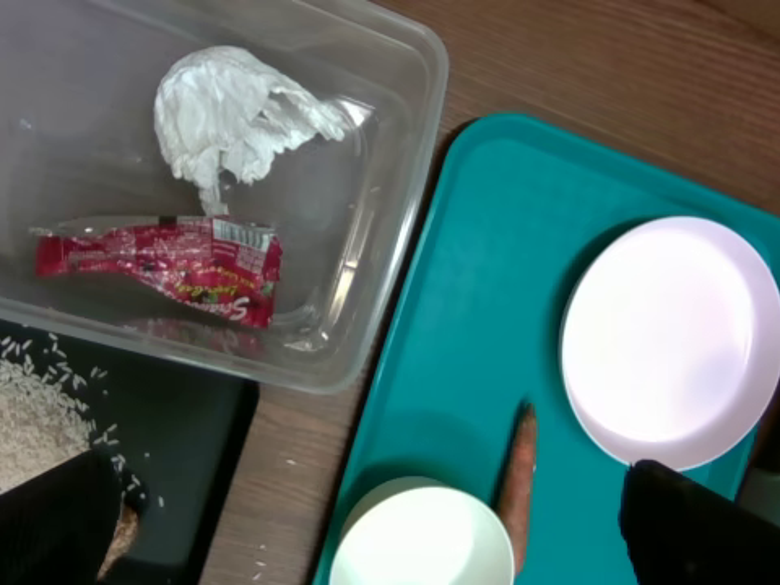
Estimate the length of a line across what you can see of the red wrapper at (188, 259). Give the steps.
Actual size: about 12.1 cm
Endpoints: (57, 227), (278, 282)
Apparent size = sqrt((278 - 57)^2 + (282 - 227)^2) = 228 px
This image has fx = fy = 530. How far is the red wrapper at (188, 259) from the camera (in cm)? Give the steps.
Distance from the camera = focal length * actual size / apparent size = 530 * 12.1 / 228 = 28.1 cm
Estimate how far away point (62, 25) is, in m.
0.31
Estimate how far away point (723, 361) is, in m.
0.41
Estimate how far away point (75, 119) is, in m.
0.32
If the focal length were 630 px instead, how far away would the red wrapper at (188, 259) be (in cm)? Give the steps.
Distance from the camera = focal length * actual size / apparent size = 630 * 12.1 / 228 = 33.4 cm
